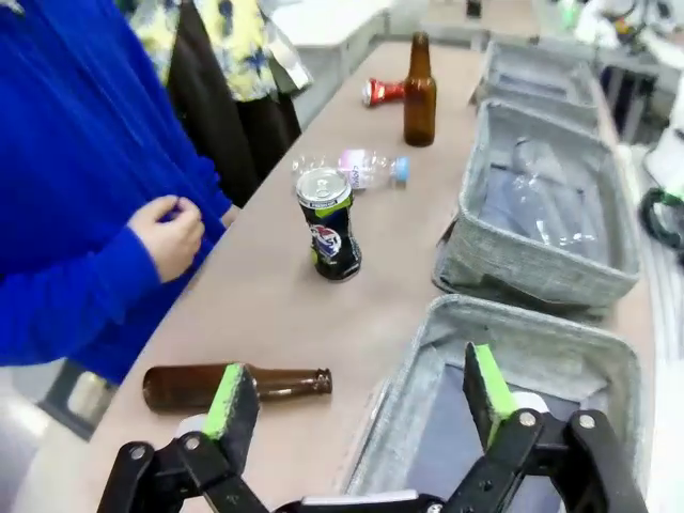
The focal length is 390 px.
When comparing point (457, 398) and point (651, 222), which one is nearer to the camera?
point (457, 398)

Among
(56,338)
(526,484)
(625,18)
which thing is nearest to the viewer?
(526,484)

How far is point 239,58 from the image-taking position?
0.709 m

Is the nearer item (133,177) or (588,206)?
(133,177)

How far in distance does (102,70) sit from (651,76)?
2.002 m

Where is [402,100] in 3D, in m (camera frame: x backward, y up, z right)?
(-0.730, 0.325, 0.121)

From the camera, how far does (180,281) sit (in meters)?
0.510

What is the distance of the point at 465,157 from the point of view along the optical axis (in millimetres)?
596

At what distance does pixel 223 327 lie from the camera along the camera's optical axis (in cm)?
44.2

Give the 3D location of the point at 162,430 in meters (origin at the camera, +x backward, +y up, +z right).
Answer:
(-0.362, -0.181, -0.194)

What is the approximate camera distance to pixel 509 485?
2.71 inches

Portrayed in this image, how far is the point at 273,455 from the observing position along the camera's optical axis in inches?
13.38

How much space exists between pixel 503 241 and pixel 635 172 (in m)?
0.694

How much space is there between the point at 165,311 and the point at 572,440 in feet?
1.746

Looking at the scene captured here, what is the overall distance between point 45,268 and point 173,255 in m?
0.154

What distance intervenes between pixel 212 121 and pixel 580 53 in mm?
1593

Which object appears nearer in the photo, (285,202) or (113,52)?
(113,52)

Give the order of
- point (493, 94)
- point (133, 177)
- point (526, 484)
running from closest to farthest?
point (526, 484) < point (133, 177) < point (493, 94)

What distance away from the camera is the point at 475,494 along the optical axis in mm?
68

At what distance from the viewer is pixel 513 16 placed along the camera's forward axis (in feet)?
5.018

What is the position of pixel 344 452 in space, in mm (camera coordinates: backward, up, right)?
(-337, -179, 2)

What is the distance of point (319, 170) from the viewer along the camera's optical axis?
0.404 metres

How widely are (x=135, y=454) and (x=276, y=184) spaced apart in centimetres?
54.7
